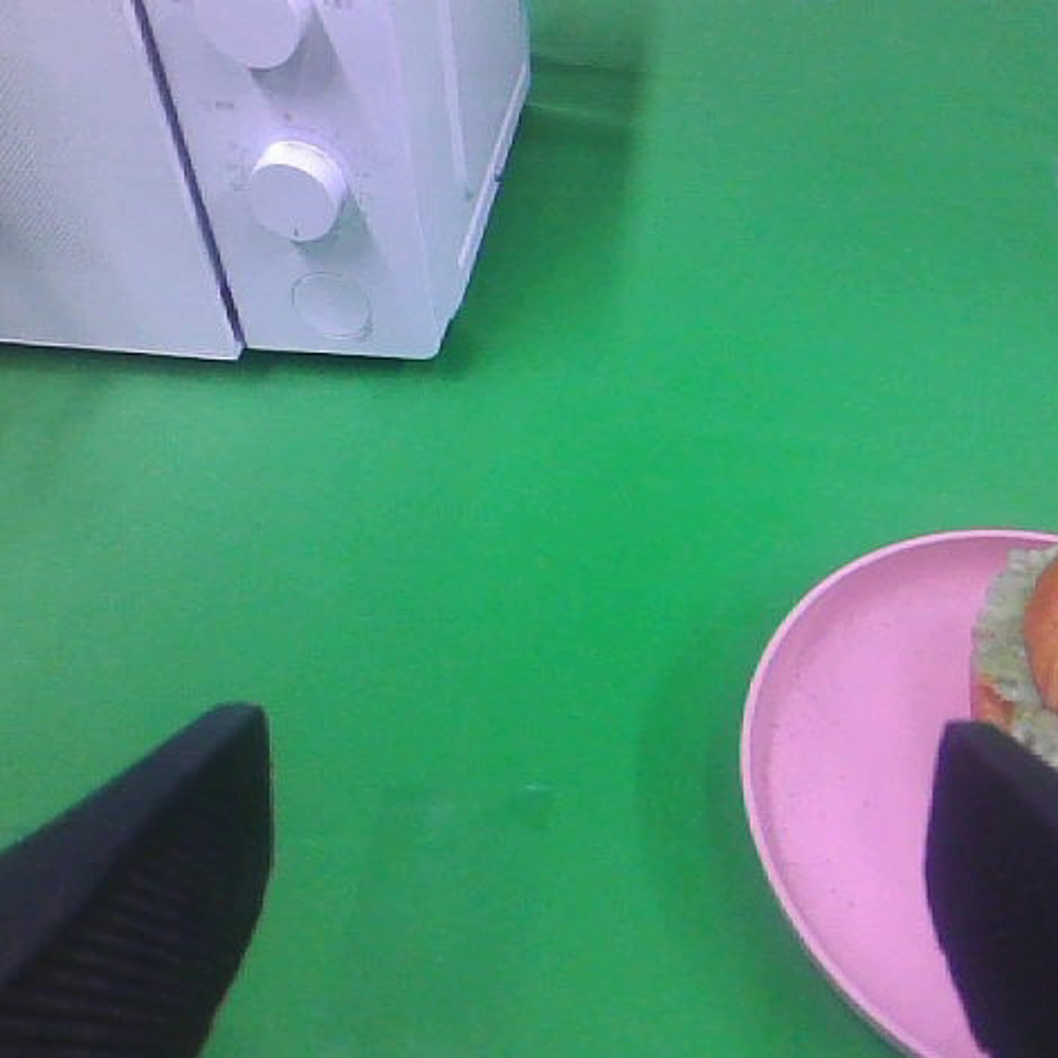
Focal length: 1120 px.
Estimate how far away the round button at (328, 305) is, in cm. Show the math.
Physical span ≈ 3.4 cm
Edges: (295, 305), (369, 305)
Apparent span = 369 - 295 = 74 px
Depth = focal length * physical span / apparent span = 1120 * 3.4 / 74 = 51.5 cm
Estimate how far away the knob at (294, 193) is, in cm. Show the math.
Physical span ≈ 3.9 cm
Edges: (275, 232), (317, 148)
Apparent span = sqrt((317 - 275)^2 + (232 - 148)^2) = 94 px
Depth = focal length * physical span / apparent span = 1120 * 3.9 / 94 = 46.5 cm
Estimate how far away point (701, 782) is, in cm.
39.4
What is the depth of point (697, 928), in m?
0.359
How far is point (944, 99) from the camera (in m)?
0.720
